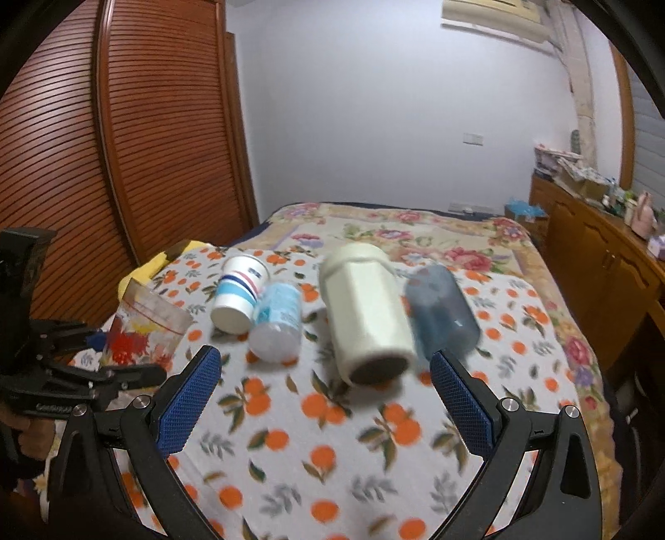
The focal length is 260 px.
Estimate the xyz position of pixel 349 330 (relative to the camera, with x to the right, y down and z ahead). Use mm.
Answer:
(20, 46, 212)

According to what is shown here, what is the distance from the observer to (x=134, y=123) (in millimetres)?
582

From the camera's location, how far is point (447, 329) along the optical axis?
0.700ft

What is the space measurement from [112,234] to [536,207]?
245.1cm

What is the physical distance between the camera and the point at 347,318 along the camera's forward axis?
8.67 inches

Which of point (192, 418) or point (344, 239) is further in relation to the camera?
point (344, 239)

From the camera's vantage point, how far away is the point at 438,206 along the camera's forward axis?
6.494ft

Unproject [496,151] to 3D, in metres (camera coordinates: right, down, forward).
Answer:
(1.385, -1.005, 1.559)

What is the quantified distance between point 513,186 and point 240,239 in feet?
7.015

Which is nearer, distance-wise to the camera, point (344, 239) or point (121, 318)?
point (121, 318)

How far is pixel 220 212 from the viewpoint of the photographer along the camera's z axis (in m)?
1.158

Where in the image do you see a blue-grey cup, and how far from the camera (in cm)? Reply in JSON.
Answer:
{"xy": [443, 316], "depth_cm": 22.5}

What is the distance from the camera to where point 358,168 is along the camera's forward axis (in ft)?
6.553

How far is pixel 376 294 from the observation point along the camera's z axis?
0.753ft

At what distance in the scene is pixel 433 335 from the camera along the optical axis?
8.67 inches

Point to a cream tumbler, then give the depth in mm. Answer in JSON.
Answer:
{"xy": [366, 316], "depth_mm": 212}

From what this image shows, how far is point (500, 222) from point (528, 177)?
1.061 m

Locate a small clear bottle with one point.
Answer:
(277,320)

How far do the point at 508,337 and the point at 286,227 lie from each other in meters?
1.060

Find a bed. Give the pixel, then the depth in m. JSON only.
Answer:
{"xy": [399, 233], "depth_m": 1.114}

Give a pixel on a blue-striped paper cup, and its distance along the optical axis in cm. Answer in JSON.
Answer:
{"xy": [239, 293], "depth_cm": 28.4}

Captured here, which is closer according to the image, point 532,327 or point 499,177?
point 532,327
